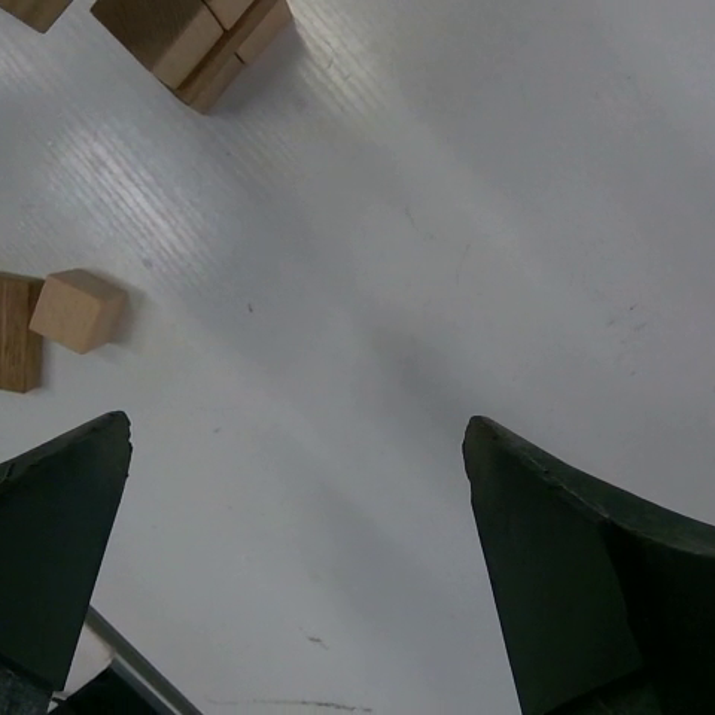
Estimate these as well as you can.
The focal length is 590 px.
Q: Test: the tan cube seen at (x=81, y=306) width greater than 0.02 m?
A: Yes.
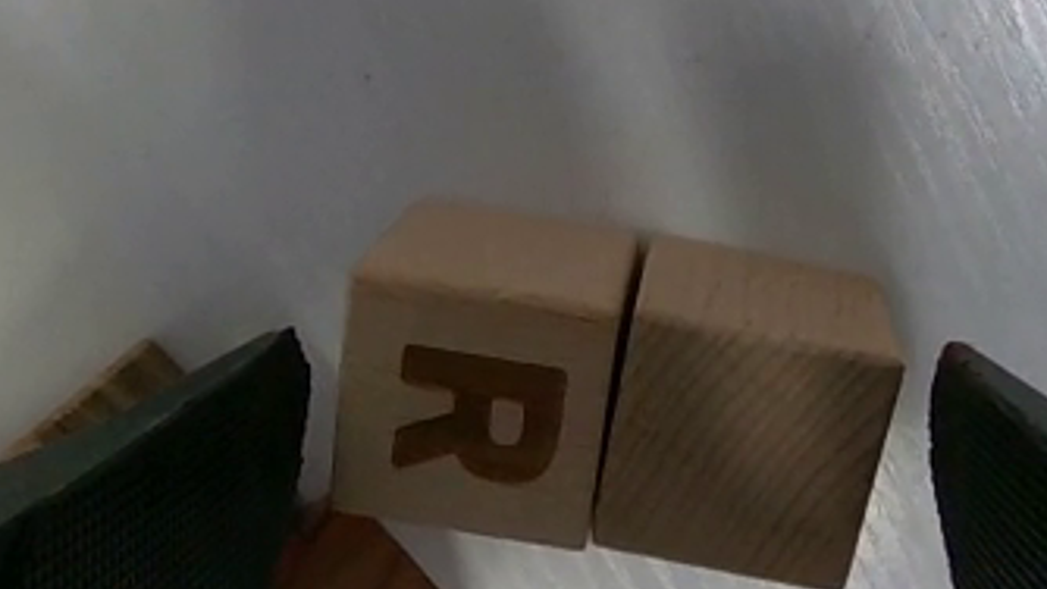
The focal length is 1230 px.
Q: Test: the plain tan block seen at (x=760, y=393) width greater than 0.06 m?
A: No.
